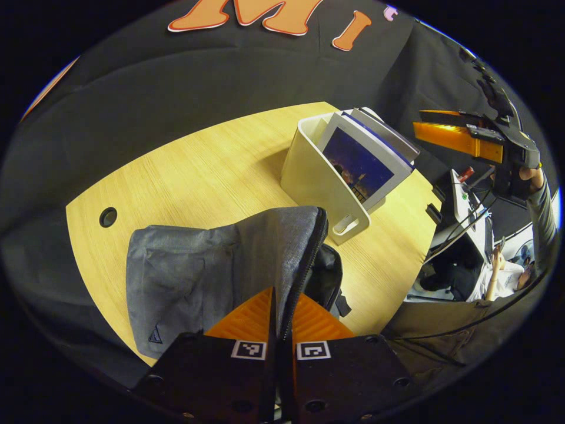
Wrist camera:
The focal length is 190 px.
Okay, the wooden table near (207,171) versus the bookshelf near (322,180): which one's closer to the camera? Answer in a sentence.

It's the bookshelf.

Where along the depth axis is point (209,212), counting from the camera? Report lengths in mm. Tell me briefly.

Depth: 389 millimetres.

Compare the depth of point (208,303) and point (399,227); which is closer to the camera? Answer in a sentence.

That would be point (208,303).

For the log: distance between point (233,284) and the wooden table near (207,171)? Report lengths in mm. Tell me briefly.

316 millimetres

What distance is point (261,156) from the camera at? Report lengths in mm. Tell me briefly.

Approximately 503 millimetres.

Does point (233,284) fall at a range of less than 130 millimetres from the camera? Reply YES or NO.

NO

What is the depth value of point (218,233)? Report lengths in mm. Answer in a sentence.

I'd say 338 millimetres.

